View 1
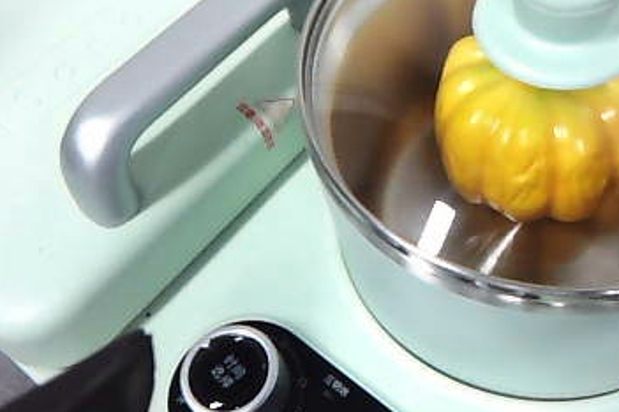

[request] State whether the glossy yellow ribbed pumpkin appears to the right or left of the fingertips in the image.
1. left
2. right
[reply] 2.
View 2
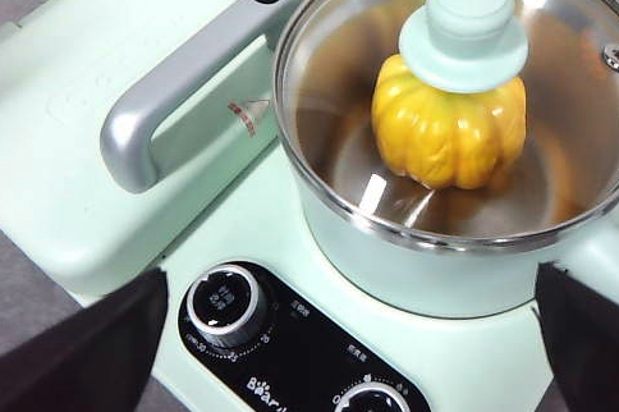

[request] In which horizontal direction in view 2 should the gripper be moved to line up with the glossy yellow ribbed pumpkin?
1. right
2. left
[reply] 1.
